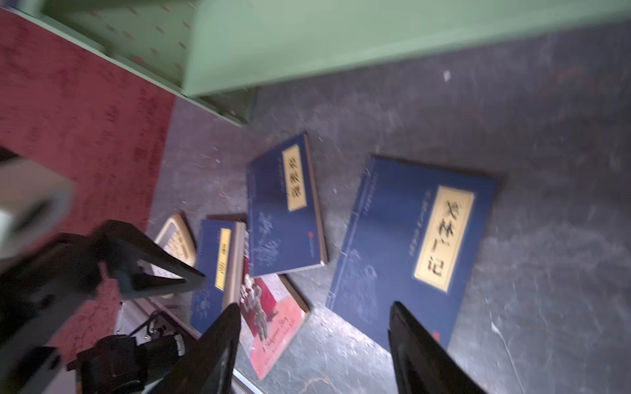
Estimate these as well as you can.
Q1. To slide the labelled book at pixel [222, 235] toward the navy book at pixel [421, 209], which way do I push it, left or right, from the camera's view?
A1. Right.

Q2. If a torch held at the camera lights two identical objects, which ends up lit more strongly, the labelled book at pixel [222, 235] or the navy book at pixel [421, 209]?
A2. The navy book.

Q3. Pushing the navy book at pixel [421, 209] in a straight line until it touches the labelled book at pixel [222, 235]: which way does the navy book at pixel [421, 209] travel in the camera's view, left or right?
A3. Left.

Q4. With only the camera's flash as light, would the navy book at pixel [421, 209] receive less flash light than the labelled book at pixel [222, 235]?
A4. No.

